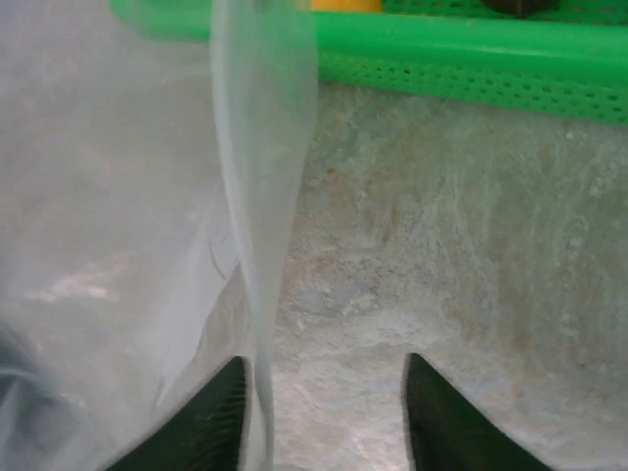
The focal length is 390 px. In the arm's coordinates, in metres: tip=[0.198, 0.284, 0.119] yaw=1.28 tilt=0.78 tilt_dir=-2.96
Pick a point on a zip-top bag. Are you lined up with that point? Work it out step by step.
Zip-top bag: at (99, 196)
Spot straight below the gripper: (416, 349)
Gap right in the image ≈ -0.255 m
Gap up in the image ≈ 0.116 m
Image right, in the arm's axes = (cos(yaw), sin(yaw)) = (cos(1.28), sin(1.28)) = (0.287, 0.958)
Image up, in the arm's axes = (-sin(yaw), cos(yaw)) = (-0.958, 0.287)
Move = gap right · image right + gap up · image up = -0.255 · (0.287, 0.958) + 0.116 · (-0.958, 0.287) = (-0.184, -0.211) m
Goal = tip + move = (0.198, 0.284) + (-0.184, -0.211) = (0.014, 0.073) m
Length of the move = √((-0.184)² + (-0.211)²) = 0.280 m
Lined up (within 0.02 m)? 0.280 ≥ 0.02, so no
